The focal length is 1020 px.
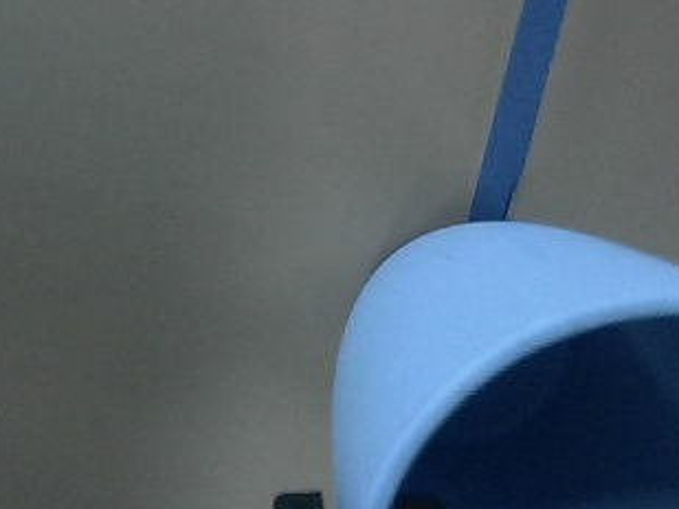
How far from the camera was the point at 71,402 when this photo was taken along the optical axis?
232mm

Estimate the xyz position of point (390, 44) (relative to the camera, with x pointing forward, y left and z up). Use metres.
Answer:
(0.229, -0.011, 0.047)

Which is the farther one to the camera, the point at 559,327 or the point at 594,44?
the point at 594,44

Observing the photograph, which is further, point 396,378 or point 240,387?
point 240,387

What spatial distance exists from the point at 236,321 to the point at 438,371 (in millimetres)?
99

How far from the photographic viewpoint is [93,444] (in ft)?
0.769

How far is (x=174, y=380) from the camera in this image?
0.770 feet

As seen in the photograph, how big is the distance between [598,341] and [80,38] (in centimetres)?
13.3

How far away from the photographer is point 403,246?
0.236m

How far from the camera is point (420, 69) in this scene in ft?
0.758

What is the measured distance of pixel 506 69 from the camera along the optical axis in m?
0.234

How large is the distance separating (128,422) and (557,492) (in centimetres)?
9.6

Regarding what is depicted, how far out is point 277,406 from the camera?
0.787ft

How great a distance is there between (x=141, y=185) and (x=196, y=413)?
0.055 metres

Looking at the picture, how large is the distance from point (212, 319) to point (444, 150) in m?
0.066

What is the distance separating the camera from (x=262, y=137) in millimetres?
228

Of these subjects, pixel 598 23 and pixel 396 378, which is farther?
pixel 598 23

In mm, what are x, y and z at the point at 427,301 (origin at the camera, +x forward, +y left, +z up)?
(178, -15, -8)

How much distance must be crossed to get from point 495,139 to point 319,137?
41mm

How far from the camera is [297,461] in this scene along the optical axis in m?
0.243

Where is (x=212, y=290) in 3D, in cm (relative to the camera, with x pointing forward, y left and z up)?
(23.2, 2.9, -0.8)
